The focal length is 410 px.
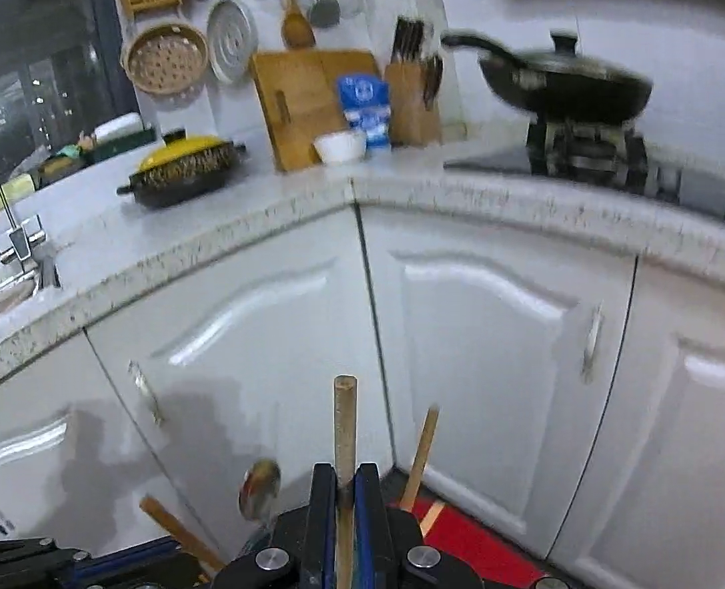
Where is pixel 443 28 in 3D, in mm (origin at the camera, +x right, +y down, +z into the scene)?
(228, -742, 942)

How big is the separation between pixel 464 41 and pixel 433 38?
0.512 metres

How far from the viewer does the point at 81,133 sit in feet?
2.840

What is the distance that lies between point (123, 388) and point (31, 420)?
0.462 feet

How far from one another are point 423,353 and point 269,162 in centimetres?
55.1

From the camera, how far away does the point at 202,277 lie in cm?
52.7

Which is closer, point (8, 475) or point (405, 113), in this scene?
point (8, 475)

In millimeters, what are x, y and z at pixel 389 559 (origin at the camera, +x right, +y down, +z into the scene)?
(7, 55, 72)

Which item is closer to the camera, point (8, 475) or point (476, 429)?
point (8, 475)

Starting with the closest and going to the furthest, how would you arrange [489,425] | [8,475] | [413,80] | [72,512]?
[8,475] → [72,512] → [489,425] → [413,80]

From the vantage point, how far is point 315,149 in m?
0.844

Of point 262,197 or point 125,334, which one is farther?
point 262,197

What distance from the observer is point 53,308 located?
14.65 inches

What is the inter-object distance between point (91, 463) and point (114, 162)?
2.434 ft

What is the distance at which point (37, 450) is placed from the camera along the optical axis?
15.34 inches

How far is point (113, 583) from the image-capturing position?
10.8 cm

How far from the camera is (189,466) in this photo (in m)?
0.568

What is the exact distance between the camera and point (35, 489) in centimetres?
38.6

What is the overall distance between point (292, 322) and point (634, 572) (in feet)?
2.524

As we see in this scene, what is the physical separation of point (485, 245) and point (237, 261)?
1.119 feet

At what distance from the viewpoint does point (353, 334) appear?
0.768 meters

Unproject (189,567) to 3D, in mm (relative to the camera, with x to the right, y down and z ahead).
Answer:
(-72, 111, 131)

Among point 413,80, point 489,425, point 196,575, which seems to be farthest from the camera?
point 413,80
